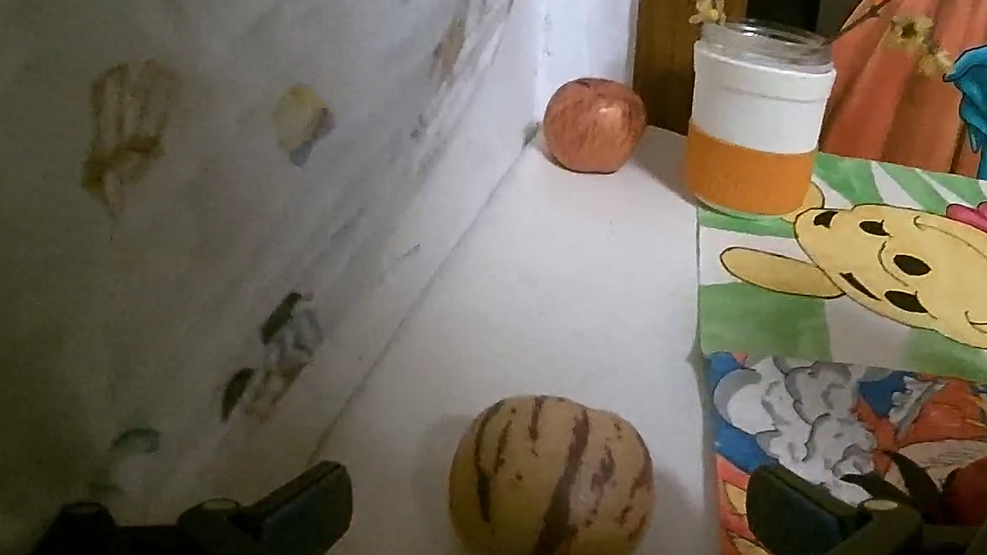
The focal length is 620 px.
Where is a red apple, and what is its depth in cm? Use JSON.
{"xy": [594, 125], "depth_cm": 36.0}
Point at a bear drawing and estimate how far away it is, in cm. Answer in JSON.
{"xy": [912, 274], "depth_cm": 30.9}
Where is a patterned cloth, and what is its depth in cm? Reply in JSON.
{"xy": [168, 115], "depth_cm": 8.1}
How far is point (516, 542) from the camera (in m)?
0.130
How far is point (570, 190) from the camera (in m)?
0.362
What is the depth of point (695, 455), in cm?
19.7
